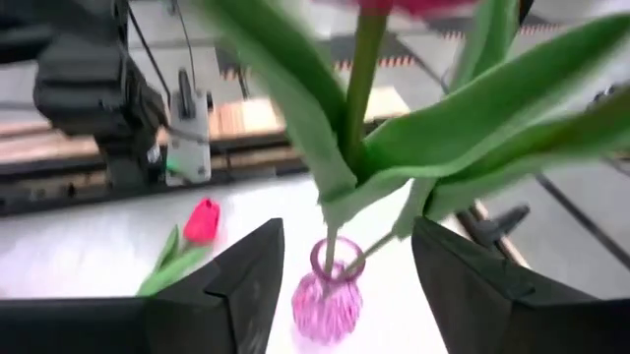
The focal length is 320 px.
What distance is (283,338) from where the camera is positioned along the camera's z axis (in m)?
0.284

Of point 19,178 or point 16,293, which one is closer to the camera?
point 16,293

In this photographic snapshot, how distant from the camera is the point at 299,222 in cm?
36.8

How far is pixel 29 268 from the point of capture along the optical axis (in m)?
0.305

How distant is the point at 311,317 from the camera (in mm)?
256

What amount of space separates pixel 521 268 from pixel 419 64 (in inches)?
100.58

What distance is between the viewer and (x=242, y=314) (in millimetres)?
65

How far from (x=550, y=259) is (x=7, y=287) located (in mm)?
1646

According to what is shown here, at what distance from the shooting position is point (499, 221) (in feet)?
1.190

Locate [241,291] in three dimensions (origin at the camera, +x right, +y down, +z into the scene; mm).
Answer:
(-16, 23, 64)

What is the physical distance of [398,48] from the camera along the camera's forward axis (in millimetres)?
2514

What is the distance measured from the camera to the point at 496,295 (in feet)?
0.205

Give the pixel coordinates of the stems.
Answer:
(359, 98)

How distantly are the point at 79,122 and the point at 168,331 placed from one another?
0.314 metres

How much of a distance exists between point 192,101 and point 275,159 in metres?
0.157

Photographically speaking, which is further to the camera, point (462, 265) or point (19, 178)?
point (19, 178)

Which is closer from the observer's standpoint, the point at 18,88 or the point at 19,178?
the point at 19,178

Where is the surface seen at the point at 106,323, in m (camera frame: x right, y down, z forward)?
(-0.024, 0.016, 0.035)
